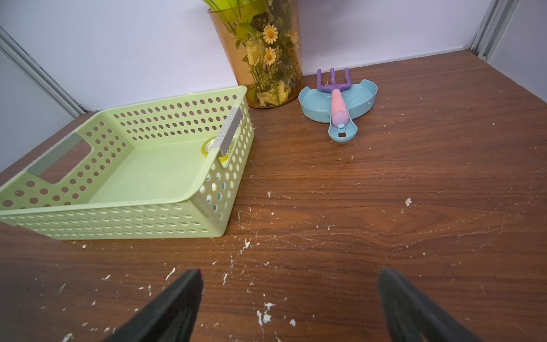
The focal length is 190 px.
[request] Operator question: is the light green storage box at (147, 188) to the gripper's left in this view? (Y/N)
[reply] Y
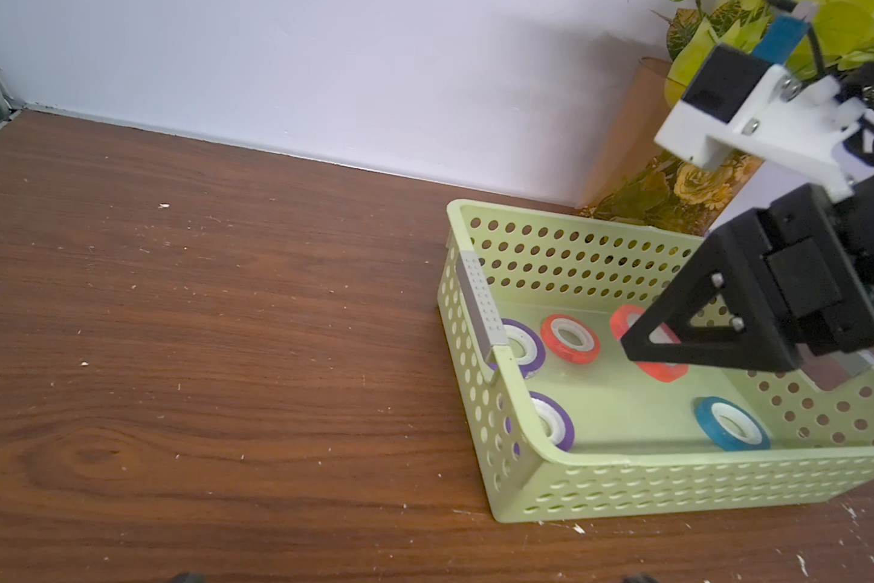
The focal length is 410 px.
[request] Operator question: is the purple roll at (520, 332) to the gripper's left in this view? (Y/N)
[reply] N
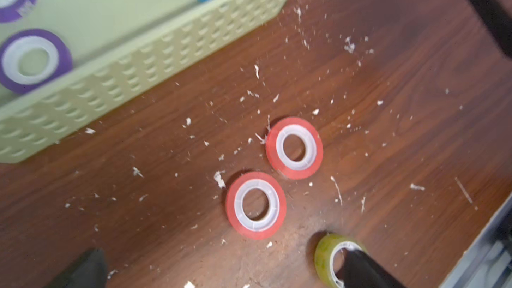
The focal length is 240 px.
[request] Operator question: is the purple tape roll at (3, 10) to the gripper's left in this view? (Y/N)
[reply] Y
